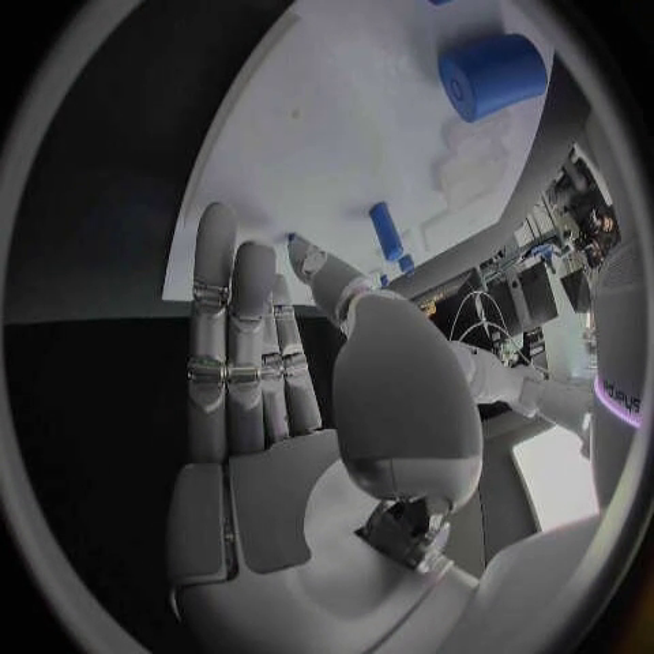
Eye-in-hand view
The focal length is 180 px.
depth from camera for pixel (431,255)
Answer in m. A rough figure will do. 0.31 m
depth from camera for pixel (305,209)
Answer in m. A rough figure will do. 0.13 m
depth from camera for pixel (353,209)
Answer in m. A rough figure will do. 0.15 m
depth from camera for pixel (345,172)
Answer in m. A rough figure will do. 0.11 m
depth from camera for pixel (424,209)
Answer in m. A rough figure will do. 0.17 m
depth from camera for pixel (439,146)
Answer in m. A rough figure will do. 0.10 m
